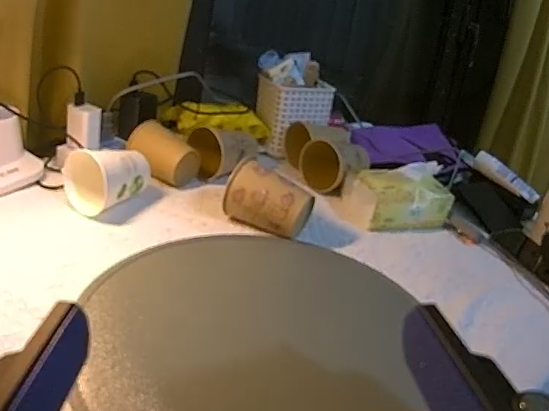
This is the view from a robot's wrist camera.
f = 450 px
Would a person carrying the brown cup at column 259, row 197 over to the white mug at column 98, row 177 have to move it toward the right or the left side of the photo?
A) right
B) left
B) left
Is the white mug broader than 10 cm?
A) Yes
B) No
B) No
